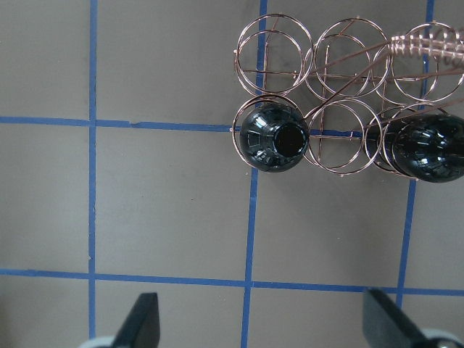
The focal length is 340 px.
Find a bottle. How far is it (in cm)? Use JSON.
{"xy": [274, 132], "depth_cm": 24.8}
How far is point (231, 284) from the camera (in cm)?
52.6
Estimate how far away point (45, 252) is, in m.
0.522
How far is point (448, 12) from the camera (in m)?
0.475
